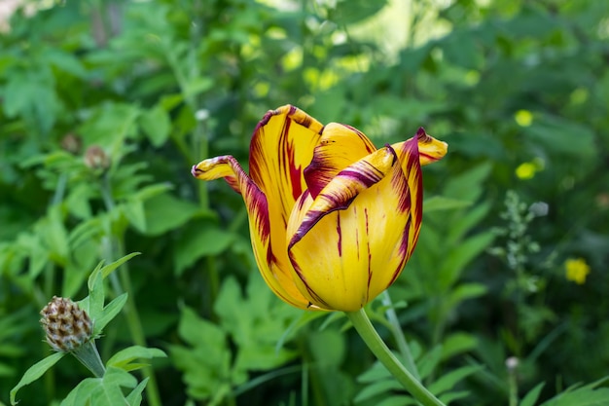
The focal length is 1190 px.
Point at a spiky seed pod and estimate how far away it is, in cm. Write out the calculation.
Pixel: (65, 324)
Endpoints: (50, 302), (81, 346)
Apparent size = √((81 − 50)² + (346 − 302)²) = 54 px
True size ≈ 1.7 cm
Depth = focal length × true size ÷ apparent size = 1190 × 1.7 ÷ 54 = 37.5 cm
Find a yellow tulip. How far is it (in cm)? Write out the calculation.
Pixel: (328, 206)
Endpoints: (211, 158), (406, 259)
Apparent size = √((406 − 211)² + (259 − 158)²) = 220 px
True size ≈ 7.0 cm
Depth = focal length × true size ÷ apparent size = 1190 × 7.0 ÷ 220 = 37.9 cm
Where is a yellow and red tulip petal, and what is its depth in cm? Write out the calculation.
Pixel: (282, 167)
Endpoints: (288, 105), (294, 288)
Apparent size = √((294 − 288)² + (288 − 105)²) = 183 px
True size ≈ 6.2 cm
Depth = focal length × true size ÷ apparent size = 1190 × 6.2 ÷ 183 = 40.3 cm
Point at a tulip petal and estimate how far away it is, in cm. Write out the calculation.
Pixel: (357, 230)
Endpoints: (310, 300), (415, 140)
Apparent size = √((415 − 310)² + (300 − 140)²) = 191 px
True size ≈ 5.9 cm
Depth = focal length × true size ÷ apparent size = 1190 × 5.9 ÷ 191 = 36.8 cm
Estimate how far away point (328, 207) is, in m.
0.358
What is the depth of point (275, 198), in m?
0.407
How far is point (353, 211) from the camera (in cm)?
37.0
